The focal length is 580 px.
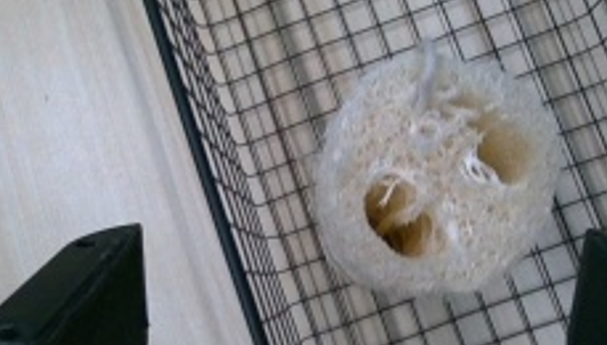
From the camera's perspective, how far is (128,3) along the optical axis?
24.8cm

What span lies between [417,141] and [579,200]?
0.350 ft

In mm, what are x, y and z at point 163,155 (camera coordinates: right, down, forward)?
(-57, -7, 235)

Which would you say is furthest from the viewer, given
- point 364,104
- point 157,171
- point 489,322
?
point 157,171

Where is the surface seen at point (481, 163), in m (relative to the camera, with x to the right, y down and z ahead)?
(0.045, -0.002, 0.148)

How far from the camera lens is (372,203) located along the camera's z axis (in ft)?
0.484

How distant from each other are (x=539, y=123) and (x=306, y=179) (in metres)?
0.102

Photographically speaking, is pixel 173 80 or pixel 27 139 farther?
pixel 27 139

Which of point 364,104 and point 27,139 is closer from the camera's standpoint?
point 364,104

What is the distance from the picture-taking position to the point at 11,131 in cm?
24.3

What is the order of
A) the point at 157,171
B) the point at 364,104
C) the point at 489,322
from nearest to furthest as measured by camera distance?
1. the point at 364,104
2. the point at 489,322
3. the point at 157,171

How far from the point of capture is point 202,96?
0.230m

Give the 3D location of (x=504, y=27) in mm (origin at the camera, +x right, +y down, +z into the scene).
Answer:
(80, -57, 232)

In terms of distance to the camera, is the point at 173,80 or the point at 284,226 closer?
the point at 173,80

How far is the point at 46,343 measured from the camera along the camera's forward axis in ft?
0.207

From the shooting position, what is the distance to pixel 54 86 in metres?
0.244

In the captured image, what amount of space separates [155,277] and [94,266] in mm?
152

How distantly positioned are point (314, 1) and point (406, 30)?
0.130 ft

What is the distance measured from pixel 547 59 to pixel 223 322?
163mm

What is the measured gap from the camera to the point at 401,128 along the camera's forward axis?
0.145m

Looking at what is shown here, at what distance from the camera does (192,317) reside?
0.734 ft

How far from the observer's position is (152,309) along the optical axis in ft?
0.740

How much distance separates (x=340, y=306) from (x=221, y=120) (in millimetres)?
87
